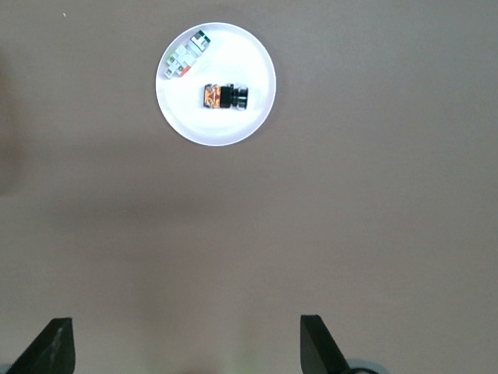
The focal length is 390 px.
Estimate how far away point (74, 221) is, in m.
0.67
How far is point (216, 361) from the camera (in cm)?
73.3
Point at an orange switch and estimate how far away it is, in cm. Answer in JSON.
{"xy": [225, 96], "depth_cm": 58.2}
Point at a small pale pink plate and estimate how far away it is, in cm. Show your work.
Position in the image: (190, 122)
Opposite edges: (215, 22), (215, 146)
Apparent span = 146 − 22 = 124 px
Real span ≈ 18.6 cm
Distance = focal length × real span ÷ apparent span = 390 × 18.6 ÷ 124 = 58.5 cm
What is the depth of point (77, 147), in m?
0.64
